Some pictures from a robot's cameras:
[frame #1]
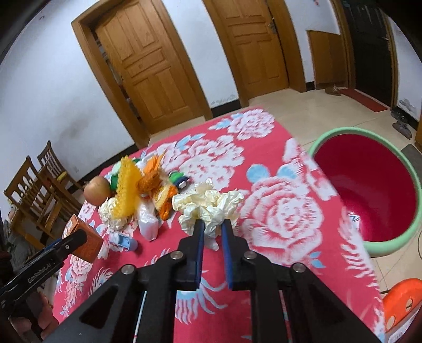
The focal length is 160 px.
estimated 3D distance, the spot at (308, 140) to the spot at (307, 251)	118.4 cm.
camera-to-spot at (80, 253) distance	14.5 cm.
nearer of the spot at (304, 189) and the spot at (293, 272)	The spot at (293, 272).
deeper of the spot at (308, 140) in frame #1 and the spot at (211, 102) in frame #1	The spot at (211, 102) in frame #1.
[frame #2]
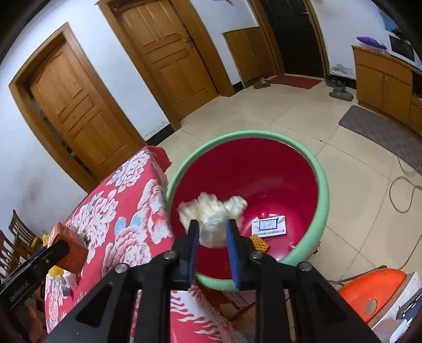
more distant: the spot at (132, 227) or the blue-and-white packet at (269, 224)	The blue-and-white packet at (269, 224).
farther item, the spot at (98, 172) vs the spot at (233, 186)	The spot at (98, 172).
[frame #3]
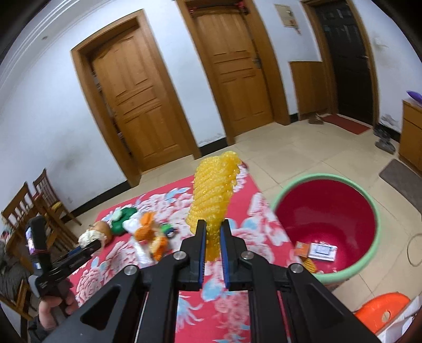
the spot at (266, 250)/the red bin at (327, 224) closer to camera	The spot at (266, 250).
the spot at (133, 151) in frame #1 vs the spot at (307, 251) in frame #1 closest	The spot at (307, 251) in frame #1.
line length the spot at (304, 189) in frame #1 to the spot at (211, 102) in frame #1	173.8 cm.
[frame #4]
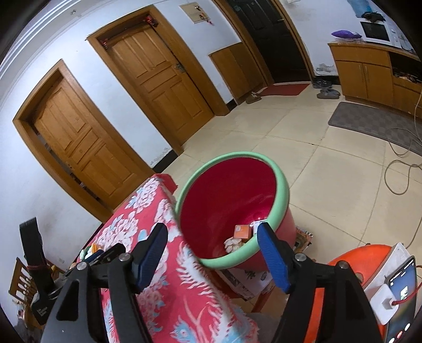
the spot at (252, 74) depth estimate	209.2 cm.
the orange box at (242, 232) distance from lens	44.8 cm.
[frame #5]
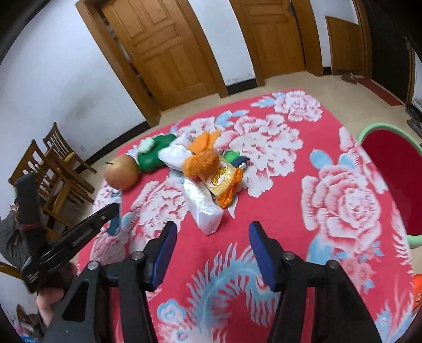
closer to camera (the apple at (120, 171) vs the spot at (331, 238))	The spot at (331, 238).
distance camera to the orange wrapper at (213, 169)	19.0 cm.
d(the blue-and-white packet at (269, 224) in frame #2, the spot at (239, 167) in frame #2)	17.9 cm.
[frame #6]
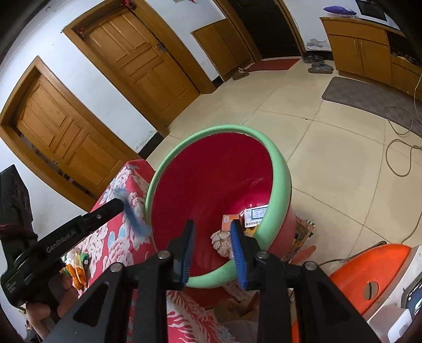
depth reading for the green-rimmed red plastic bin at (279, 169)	15.1 cm.
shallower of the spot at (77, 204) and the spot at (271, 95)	The spot at (271, 95).
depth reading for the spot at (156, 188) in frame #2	26.2 cm.
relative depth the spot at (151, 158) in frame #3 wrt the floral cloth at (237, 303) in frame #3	192.8 cm.
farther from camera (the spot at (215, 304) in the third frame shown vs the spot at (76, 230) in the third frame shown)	The spot at (76, 230) in the third frame shown.
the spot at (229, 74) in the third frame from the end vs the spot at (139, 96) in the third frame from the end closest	The spot at (139, 96) in the third frame from the end.
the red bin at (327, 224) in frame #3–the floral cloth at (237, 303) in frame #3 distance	36.1 cm.
